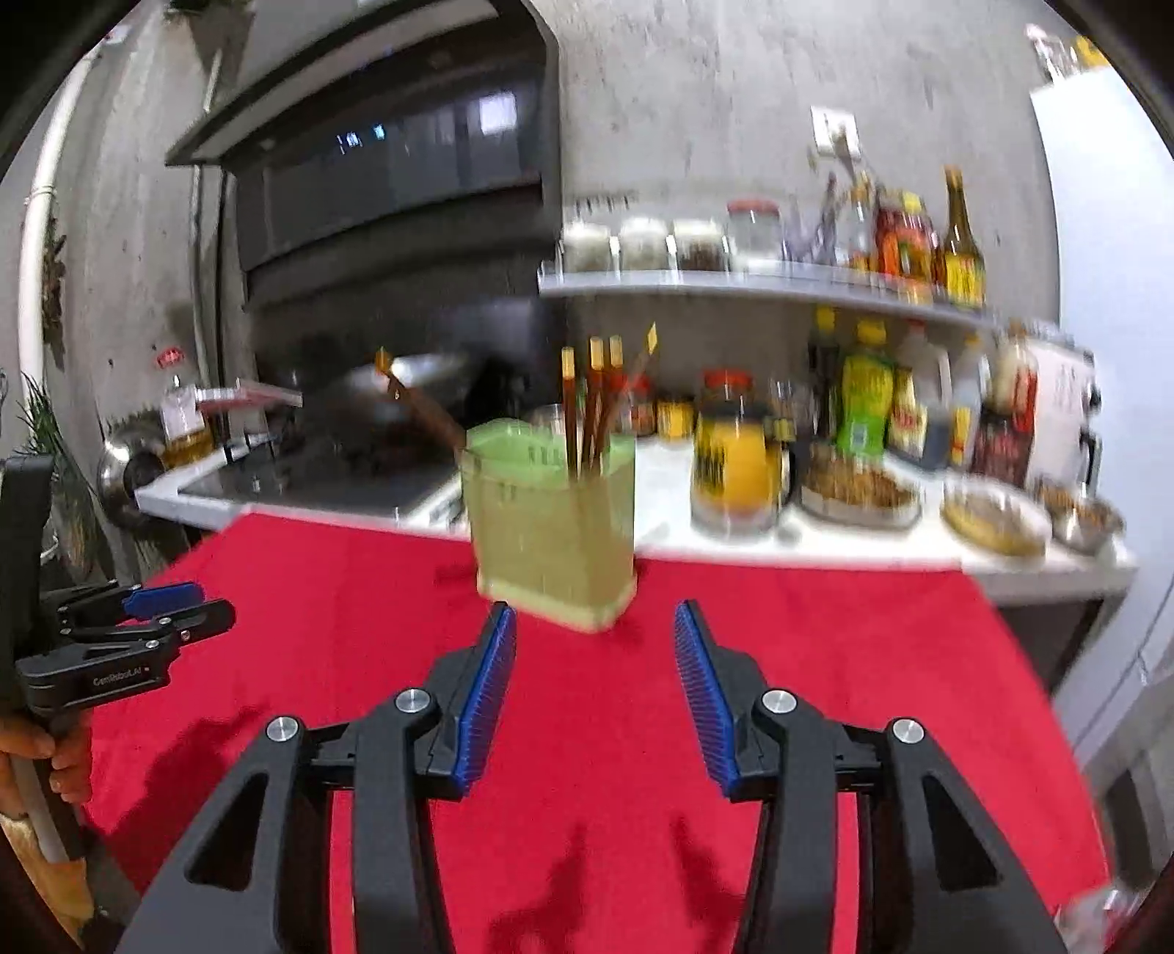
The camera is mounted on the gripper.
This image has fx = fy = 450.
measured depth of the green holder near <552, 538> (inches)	13.5
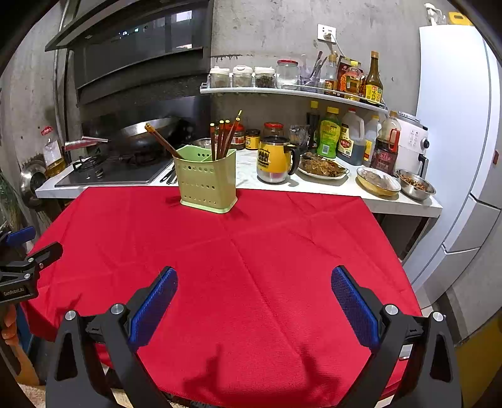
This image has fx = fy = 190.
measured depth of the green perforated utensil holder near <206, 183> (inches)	16.5
